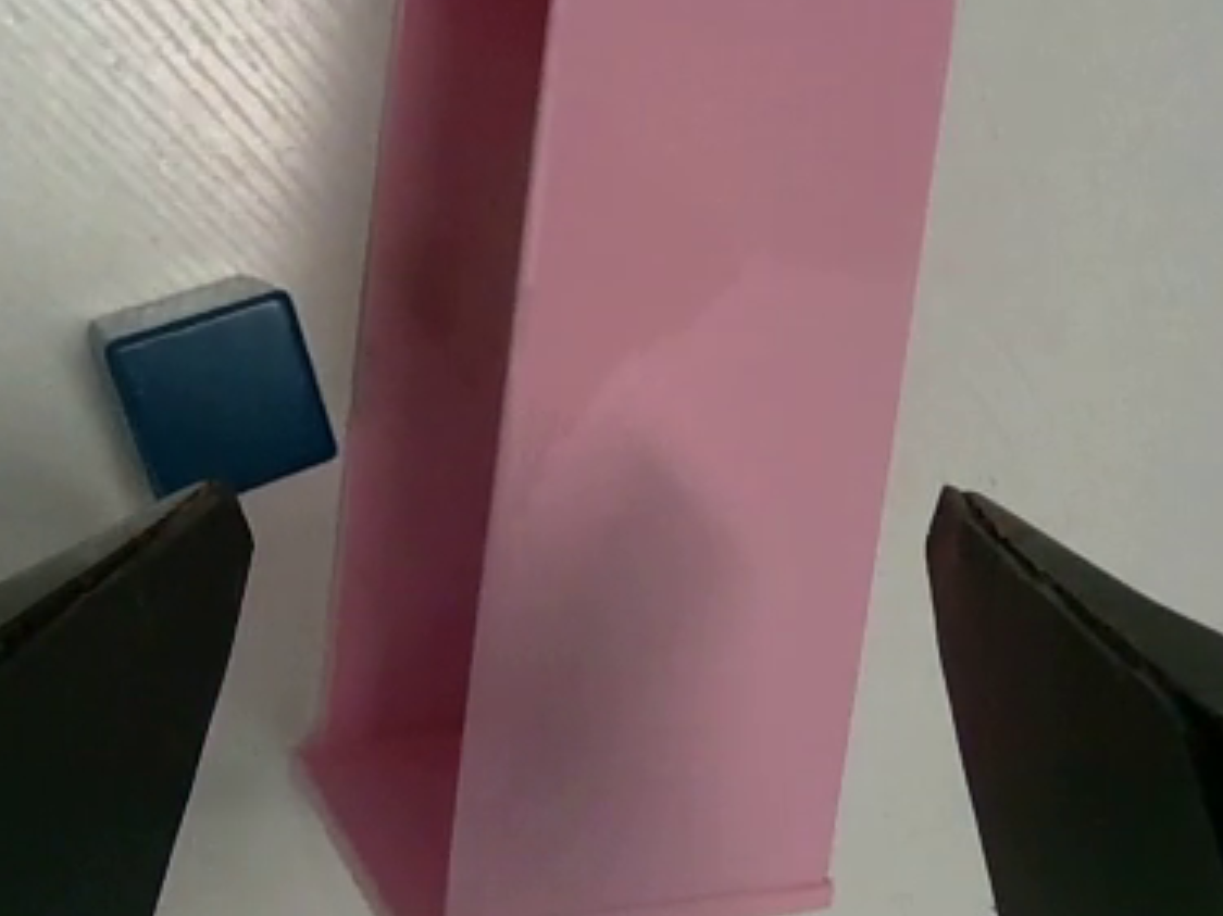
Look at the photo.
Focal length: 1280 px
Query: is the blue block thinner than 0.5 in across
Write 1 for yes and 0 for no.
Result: 0
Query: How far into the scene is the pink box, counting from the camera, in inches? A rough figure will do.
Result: ~7 in
